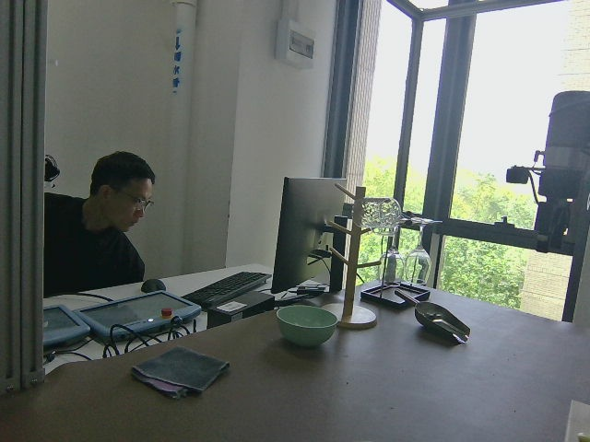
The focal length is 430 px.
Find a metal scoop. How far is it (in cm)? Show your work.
Location: (430, 315)
Endpoints: (394, 291), (467, 339)
Span in the image = sqrt((467 - 394)^2 + (339 - 291)^2) = 87 px
Real span ≈ 23.3 cm
Distance from the camera = focal length * real span / span in the image = 430 * 23.3 / 87 = 115.2 cm
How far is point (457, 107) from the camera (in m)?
2.669
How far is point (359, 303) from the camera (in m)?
1.224
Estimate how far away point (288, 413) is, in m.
0.651
